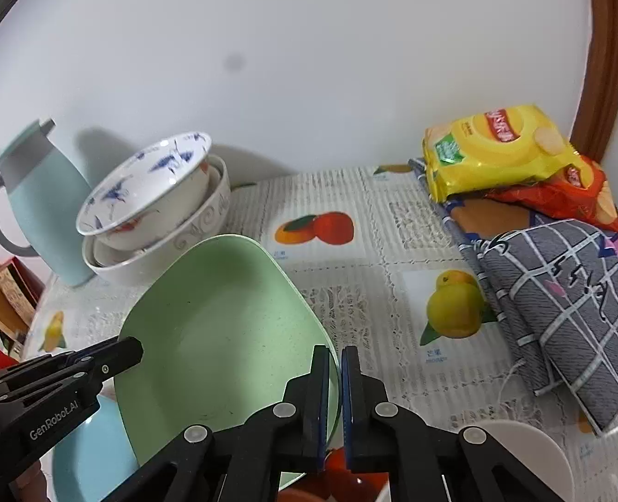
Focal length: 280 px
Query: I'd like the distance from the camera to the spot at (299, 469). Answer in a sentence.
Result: Its depth is about 0.058 m.
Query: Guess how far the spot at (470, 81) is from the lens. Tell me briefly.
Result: Maybe 0.295 m.
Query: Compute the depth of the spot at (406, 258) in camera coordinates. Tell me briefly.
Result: Depth: 0.254 m.
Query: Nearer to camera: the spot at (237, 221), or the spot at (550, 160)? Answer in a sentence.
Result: The spot at (550, 160) sits closer.
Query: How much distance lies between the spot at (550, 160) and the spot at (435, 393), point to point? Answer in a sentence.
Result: They're about 0.255 m apart.
